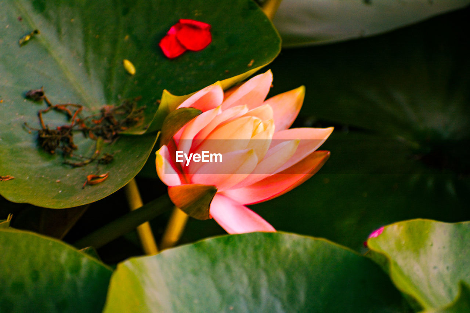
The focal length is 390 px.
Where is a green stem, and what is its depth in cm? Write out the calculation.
Location: (126, 223)
Endpoints: (78, 247), (170, 200)
Size in pixels = sqrt((170 - 78)^2 + (247 - 200)^2) = 103 px
Actual size ≈ 6.4 cm
Distance = focal length * actual size / size in pixels = 390 * 6.4 / 103 = 24.2 cm
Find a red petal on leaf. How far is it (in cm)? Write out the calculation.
Location: (194, 35)
Endpoints: (176, 24), (211, 41)
Size in pixels = sqrt((211 - 176)^2 + (41 - 24)^2) = 39 px
Actual size ≈ 2.8 cm
Distance = focal length * actual size / size in pixels = 390 * 2.8 / 39 = 28.0 cm
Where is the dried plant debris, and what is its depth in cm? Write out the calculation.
Location: (85, 126)
Endpoints: (29, 129), (142, 122)
Size in pixels = sqrt((142 - 29)^2 + (129 - 122)^2) = 113 px
Actual size ≈ 7.6 cm
Distance = focal length * actual size / size in pixels = 390 * 7.6 / 113 = 26.2 cm
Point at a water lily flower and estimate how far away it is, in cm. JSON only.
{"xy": [242, 152], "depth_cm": 20.8}
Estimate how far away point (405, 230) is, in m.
0.207
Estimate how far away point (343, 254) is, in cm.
19.3
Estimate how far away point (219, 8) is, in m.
0.295
